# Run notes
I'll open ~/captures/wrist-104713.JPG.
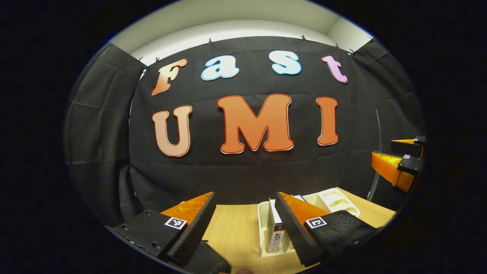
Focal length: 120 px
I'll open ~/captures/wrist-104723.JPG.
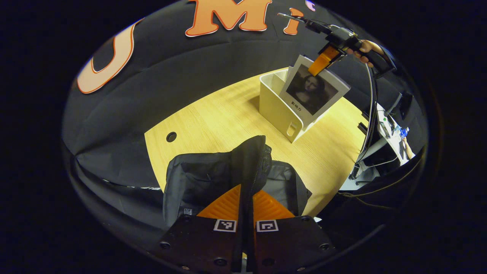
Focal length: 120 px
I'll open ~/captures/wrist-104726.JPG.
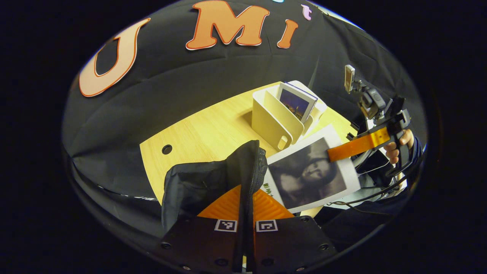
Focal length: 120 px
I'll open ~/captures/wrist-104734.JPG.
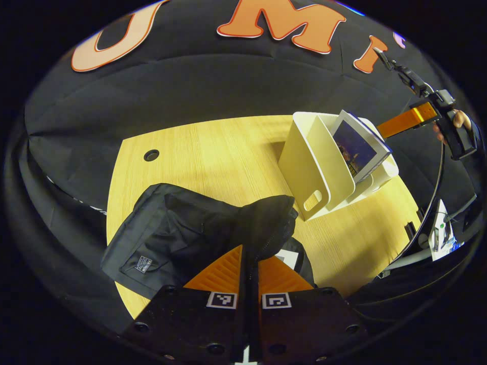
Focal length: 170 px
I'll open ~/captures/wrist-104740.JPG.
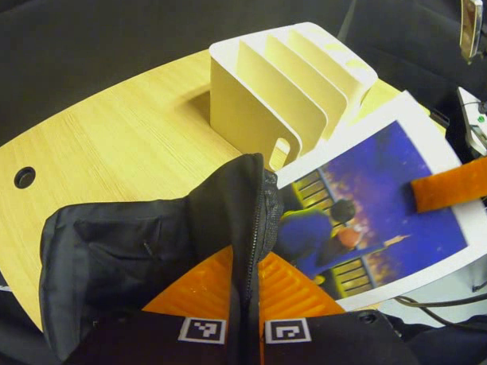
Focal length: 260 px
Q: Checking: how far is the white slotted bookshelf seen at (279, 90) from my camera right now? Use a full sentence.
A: The depth at the white slotted bookshelf seen at (279, 90) is 17.0 in.
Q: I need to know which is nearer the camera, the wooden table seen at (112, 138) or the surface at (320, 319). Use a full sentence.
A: Of the two, the wooden table seen at (112, 138) and the surface at (320, 319), the one nearest the camera is the surface at (320, 319).
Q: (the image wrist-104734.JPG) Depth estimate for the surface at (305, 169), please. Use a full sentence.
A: The camera sees the surface at (305, 169) at a depth of 14.2 in.
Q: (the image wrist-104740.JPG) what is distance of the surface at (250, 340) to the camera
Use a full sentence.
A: The surface at (250, 340) lies at roughly 2.8 in from the camera.
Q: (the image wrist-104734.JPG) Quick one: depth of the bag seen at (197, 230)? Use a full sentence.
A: The depth at the bag seen at (197, 230) is 11.5 in.
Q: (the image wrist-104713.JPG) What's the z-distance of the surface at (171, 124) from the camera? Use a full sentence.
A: Looking through the camera, the surface at (171, 124) is about 25.7 in away.
